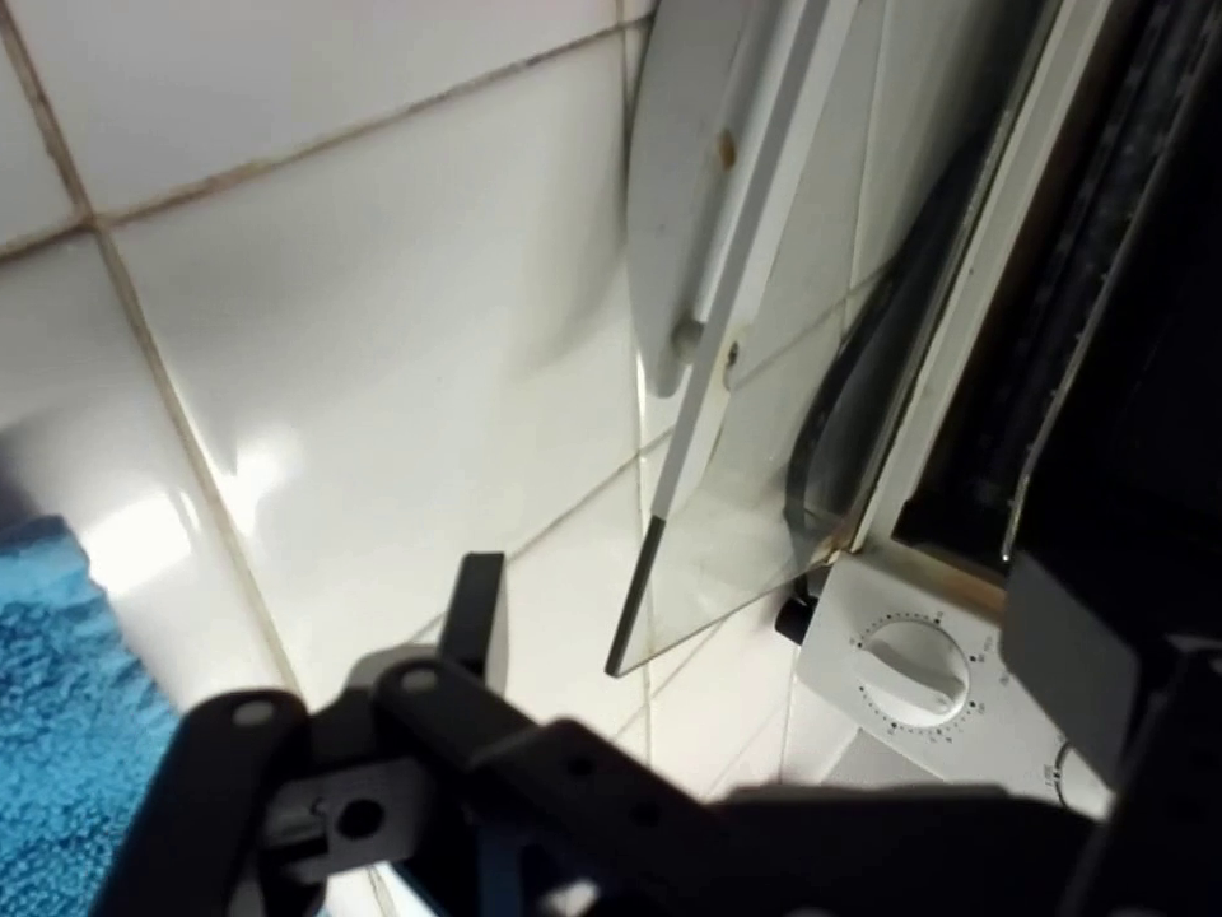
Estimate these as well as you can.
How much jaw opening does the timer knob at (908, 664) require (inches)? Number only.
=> 1.5
